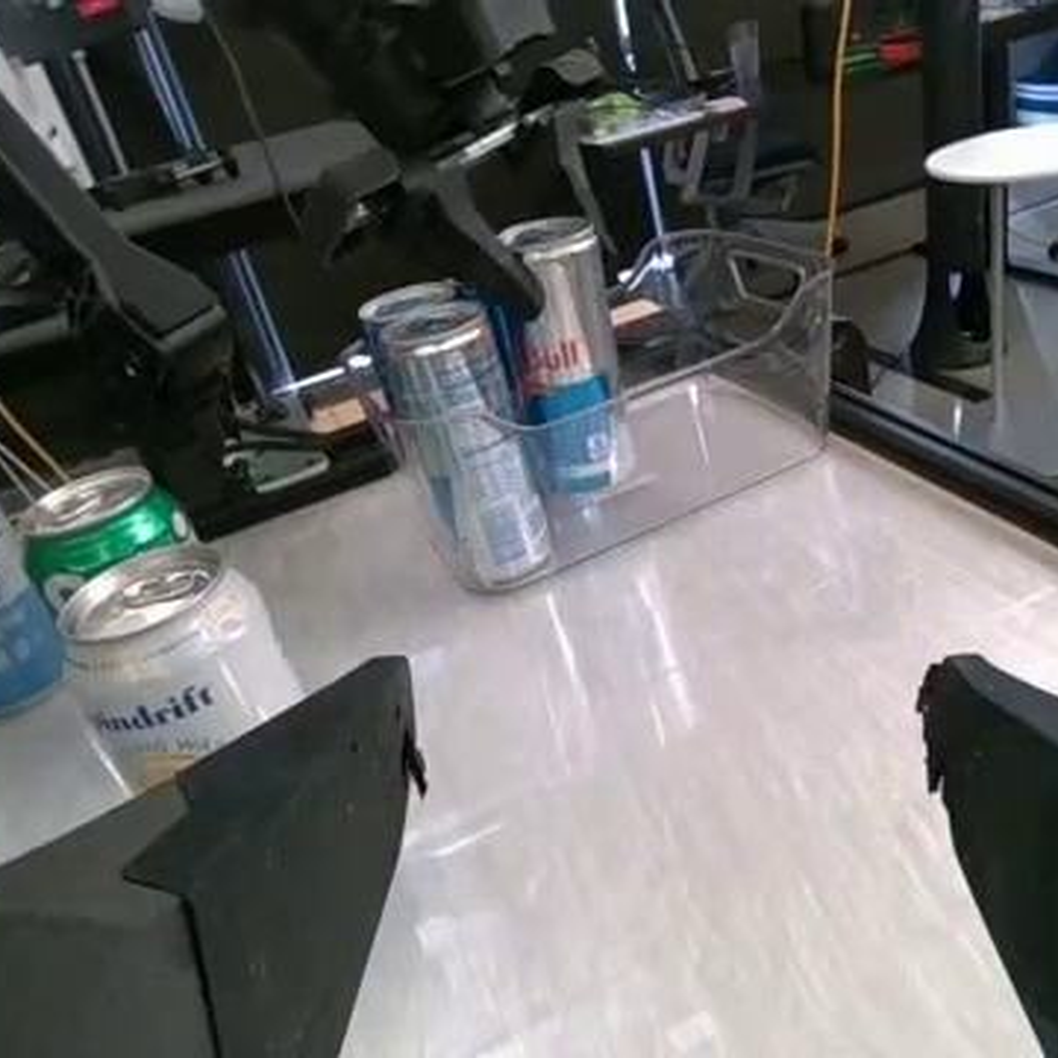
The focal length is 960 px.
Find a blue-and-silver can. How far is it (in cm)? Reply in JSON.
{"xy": [559, 342], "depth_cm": 46.8}
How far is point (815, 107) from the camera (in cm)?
306.3
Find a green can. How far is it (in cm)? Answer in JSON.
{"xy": [110, 515], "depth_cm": 37.8}
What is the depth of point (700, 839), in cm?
33.3
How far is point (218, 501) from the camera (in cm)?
63.4
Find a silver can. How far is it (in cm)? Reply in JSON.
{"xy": [180, 677], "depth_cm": 29.5}
